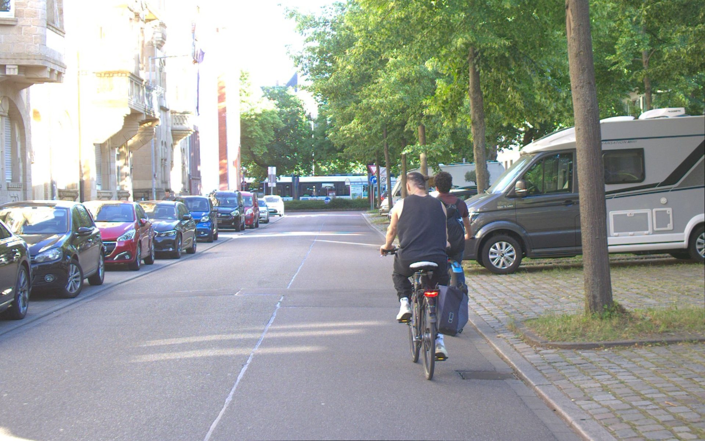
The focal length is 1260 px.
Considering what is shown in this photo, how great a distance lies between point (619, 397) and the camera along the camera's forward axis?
9353 mm

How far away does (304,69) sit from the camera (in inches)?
1504

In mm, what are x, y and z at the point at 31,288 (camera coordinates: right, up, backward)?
(-4103, -930, -16197)

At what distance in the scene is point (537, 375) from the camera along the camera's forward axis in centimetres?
1081

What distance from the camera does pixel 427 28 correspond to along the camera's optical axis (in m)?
27.2

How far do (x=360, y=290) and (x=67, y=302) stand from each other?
4.41 m

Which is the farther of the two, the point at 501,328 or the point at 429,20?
the point at 429,20

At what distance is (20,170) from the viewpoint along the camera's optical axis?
30.3m

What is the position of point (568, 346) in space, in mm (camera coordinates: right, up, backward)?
(2092, -1241, -12077)

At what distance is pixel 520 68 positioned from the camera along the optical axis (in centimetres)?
2578

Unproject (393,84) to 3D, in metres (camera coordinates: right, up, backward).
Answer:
(1.27, 3.88, -37.34)

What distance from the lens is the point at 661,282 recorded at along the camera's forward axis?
62.7ft

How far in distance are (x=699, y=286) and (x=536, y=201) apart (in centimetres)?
457

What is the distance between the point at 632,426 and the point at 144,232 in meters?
19.2

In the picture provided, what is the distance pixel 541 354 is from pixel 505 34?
41.1 feet

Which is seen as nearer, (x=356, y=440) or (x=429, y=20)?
(x=356, y=440)

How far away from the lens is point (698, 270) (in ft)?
68.2

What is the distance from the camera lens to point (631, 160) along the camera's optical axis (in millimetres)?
21952

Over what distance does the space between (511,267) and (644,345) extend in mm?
10200

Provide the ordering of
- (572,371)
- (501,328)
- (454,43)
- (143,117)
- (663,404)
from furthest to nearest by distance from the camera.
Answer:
(143,117) → (454,43) → (501,328) → (572,371) → (663,404)

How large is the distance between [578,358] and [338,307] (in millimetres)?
5823

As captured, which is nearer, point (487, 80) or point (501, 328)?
point (501, 328)

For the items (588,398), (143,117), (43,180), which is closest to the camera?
(588,398)
